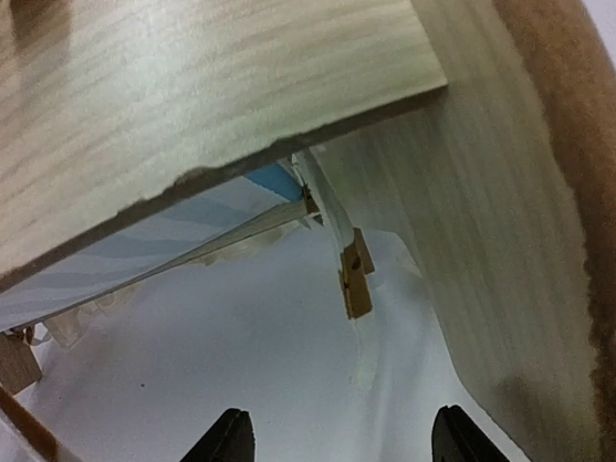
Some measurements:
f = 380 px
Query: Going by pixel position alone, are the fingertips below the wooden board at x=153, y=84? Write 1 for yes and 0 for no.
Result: 1
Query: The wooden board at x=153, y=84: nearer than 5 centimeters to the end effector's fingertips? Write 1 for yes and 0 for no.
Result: 0
